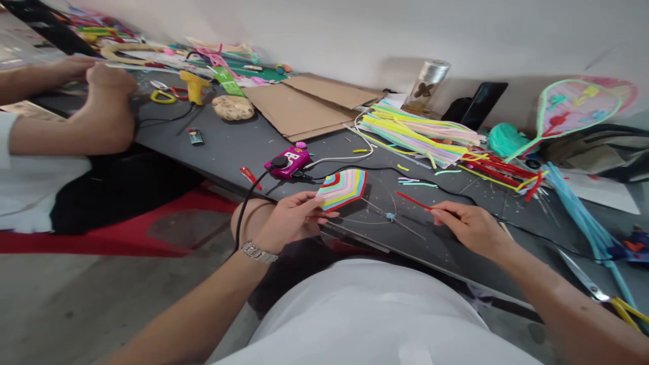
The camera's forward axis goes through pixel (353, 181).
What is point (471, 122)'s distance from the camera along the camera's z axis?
512 millimetres

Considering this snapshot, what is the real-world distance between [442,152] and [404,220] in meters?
0.25

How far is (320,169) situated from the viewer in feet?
1.30

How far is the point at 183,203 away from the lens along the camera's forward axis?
61.7cm

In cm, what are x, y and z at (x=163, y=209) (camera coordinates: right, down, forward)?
(-66.4, 12.9, 57.7)

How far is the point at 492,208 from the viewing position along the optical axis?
37.9 cm

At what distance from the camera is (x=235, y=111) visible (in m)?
0.45

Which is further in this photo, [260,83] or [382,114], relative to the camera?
[260,83]

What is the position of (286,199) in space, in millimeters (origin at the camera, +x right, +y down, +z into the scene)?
(-118, 43, 291)

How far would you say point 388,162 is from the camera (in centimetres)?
43.2

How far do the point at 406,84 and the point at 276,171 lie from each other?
0.61m

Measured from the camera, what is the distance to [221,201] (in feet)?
2.38

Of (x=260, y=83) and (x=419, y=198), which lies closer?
(x=419, y=198)

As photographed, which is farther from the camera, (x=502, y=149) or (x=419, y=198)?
(x=502, y=149)

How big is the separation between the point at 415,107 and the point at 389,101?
88mm

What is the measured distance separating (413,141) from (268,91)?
0.52 metres

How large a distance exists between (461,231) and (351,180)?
212 millimetres

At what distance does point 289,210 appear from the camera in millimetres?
266

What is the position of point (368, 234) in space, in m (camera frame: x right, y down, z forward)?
(0.029, 0.134, 0.314)

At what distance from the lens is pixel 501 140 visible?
0.48 meters

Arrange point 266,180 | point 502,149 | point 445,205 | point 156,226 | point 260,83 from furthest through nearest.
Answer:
1. point 156,226
2. point 260,83
3. point 502,149
4. point 266,180
5. point 445,205

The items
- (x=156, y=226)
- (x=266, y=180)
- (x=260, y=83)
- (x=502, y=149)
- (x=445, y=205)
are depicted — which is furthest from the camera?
(x=156, y=226)

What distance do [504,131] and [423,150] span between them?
275mm
